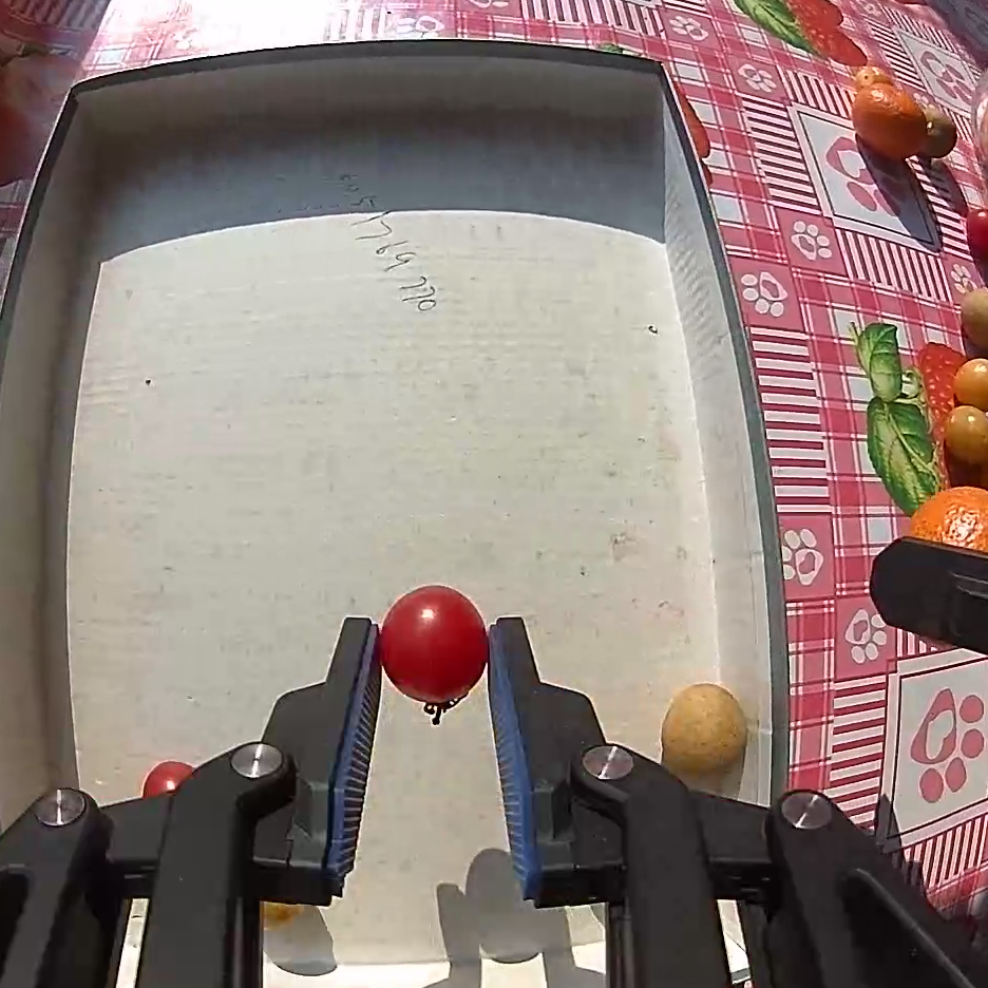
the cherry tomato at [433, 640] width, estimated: 2.1 centimeters.
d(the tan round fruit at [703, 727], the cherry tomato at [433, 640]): 10.2 centimeters.
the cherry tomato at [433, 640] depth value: 11.2 centimeters.
